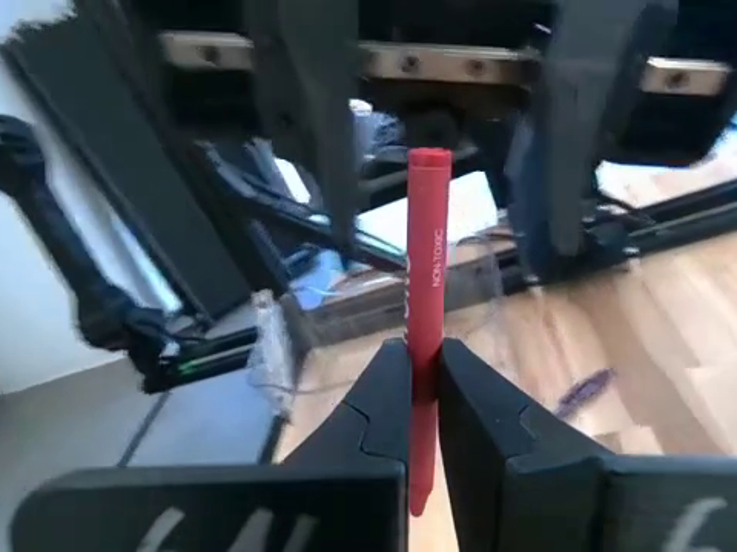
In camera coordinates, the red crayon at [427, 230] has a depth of 9 centimeters.
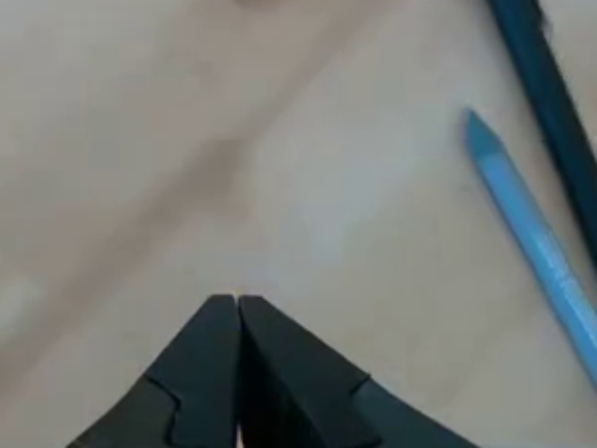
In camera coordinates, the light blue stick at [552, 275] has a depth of 19 centimeters.
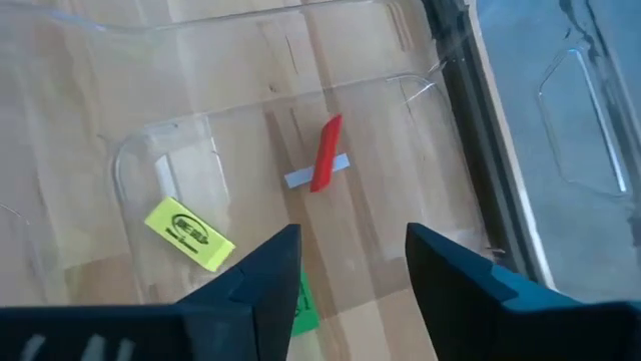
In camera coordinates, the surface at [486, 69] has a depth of 25 centimeters.
